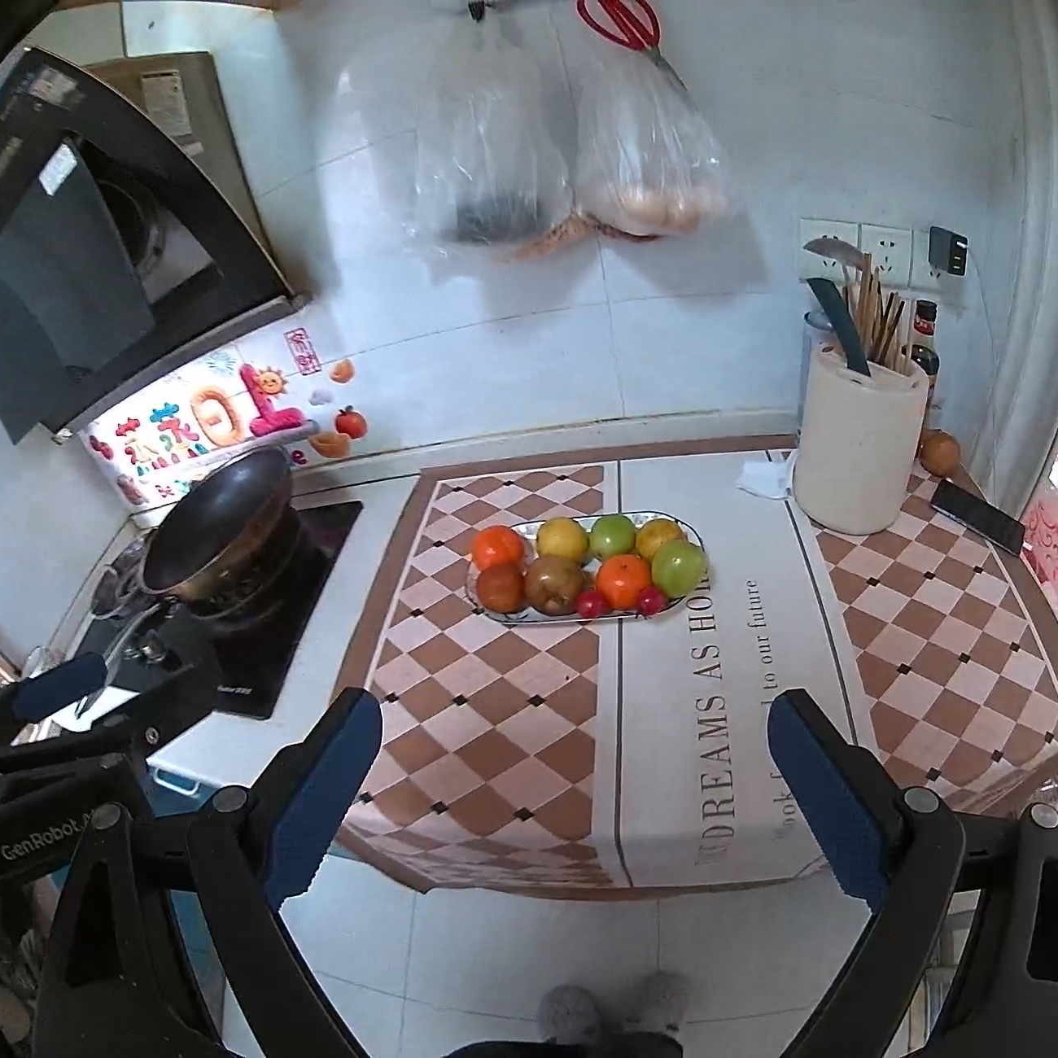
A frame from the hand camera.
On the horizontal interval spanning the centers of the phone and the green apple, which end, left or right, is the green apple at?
Left
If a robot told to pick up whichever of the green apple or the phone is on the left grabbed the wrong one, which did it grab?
The phone
